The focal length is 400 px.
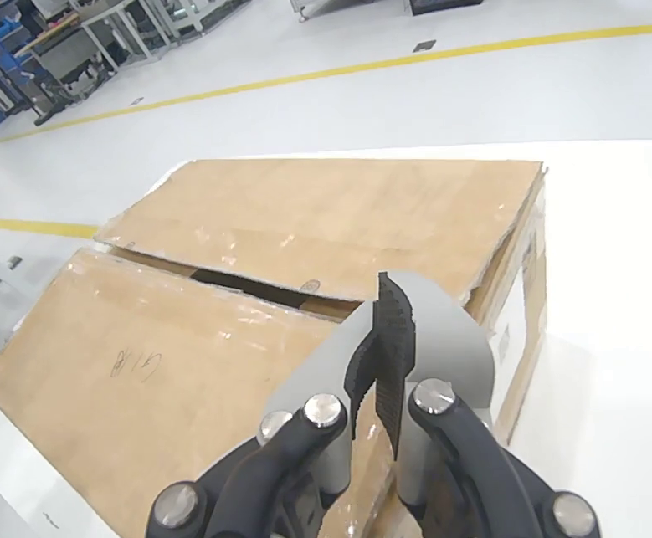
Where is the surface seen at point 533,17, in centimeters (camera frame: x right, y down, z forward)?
(104.6, -130.2, 198.4)

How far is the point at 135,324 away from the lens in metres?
0.247

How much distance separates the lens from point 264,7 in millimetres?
4167

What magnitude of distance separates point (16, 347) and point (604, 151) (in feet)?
1.837

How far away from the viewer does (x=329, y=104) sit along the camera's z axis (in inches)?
86.83

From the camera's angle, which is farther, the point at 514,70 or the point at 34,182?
the point at 34,182

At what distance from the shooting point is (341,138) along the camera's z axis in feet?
6.292

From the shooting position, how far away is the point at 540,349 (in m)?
0.285

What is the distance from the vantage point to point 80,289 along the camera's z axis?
30.0cm

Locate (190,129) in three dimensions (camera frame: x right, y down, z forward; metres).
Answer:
(-0.858, -0.872, 2.733)

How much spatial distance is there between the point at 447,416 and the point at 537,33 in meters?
2.345

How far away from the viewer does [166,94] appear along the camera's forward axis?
3450mm

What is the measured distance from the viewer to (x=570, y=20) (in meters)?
1.827

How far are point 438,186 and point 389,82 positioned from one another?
209.9 cm

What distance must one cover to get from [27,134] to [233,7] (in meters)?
2.478

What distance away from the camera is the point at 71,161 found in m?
3.251

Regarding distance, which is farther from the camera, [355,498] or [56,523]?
[56,523]

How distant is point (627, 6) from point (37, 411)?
253.2cm

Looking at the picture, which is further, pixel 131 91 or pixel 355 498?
pixel 131 91

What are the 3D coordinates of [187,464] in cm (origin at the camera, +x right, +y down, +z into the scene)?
(-6.0, 8.3, 17.2)

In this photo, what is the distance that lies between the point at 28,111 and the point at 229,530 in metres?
6.255

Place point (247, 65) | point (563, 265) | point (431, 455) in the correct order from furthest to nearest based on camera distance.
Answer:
point (247, 65) > point (563, 265) > point (431, 455)

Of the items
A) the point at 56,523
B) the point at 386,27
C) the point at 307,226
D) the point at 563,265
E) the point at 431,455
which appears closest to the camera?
the point at 431,455
